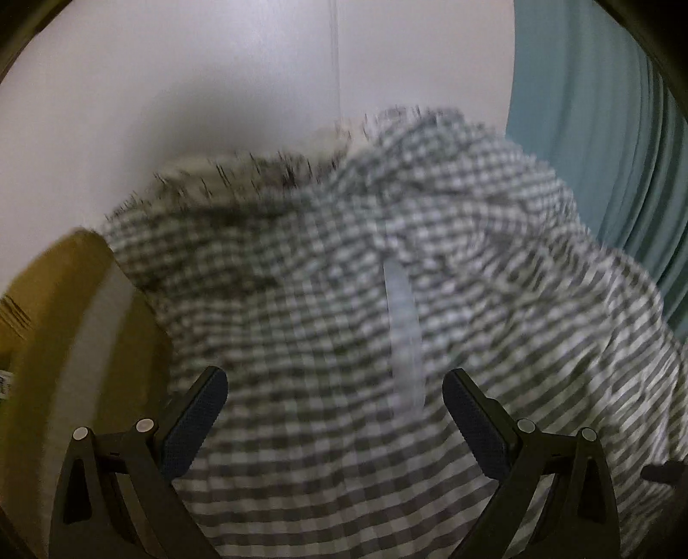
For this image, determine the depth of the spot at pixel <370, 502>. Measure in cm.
13.2 cm
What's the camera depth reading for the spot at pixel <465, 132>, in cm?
26.9 cm
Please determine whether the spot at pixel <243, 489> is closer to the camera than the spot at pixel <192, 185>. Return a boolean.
true
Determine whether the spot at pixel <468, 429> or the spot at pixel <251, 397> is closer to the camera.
the spot at pixel <468, 429>
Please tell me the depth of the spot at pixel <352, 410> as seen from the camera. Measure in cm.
18.2 cm
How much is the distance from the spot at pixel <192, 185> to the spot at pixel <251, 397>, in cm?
24.1 cm
